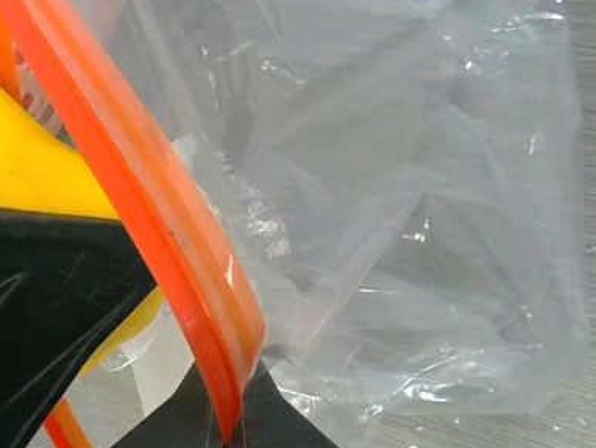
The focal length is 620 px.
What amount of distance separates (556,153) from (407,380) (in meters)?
0.130

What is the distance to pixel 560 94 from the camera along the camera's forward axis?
0.316 metres

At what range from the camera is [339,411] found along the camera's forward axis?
31.3cm

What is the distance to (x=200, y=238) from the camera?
0.103 m

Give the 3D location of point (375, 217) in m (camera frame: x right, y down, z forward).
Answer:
(0.039, -0.003, 0.322)

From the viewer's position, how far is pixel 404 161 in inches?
12.76

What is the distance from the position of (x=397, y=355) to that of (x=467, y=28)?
16.7 cm

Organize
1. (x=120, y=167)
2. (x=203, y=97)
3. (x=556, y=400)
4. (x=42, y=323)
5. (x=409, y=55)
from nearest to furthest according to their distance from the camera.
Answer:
(x=120, y=167) → (x=42, y=323) → (x=556, y=400) → (x=409, y=55) → (x=203, y=97)

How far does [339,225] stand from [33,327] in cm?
22.7

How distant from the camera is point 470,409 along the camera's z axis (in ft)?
0.993

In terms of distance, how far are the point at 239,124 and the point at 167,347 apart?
0.434ft

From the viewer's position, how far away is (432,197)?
1.036 feet

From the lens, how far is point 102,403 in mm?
350

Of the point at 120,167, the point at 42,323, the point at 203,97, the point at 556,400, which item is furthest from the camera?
the point at 203,97

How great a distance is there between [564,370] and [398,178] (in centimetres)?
12.2

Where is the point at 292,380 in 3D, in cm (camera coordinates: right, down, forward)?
(-0.3, 8.2, 31.7)

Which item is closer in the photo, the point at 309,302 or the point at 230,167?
the point at 309,302

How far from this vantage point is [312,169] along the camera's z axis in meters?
0.338

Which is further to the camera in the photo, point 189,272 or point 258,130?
point 258,130

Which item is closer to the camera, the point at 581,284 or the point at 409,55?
the point at 581,284

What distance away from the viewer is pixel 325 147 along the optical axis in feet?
1.112

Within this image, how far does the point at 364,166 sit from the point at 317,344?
96 mm

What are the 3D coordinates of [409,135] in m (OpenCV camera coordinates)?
(0.056, -0.045, 0.326)
